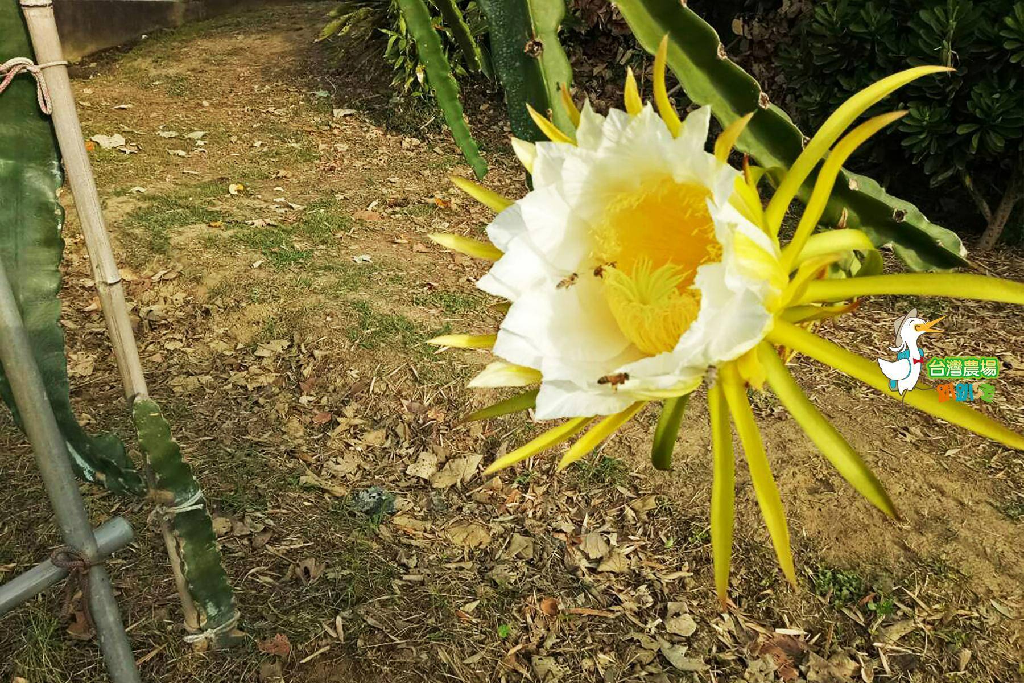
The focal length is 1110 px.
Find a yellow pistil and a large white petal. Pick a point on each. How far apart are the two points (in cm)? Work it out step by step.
Yellow pistil: pixel (655, 260), depth ≈ 58.4 cm
Large white petal: pixel (563, 331), depth ≈ 56.1 cm
Difference in the image plane ≈ 6.2 cm
Depth difference = 58.4 - 56.1 = 2.3 cm
Distance = √(difference in the image plane² + depth difference²) = √(6.2² + 2.3²) = 6.6 cm
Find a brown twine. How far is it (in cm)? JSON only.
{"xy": [74, 580], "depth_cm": 98.7}
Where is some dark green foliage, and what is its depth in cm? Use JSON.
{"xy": [188, 521], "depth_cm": 108.0}
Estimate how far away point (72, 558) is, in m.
0.96
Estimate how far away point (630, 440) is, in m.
1.61
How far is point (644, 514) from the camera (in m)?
1.48
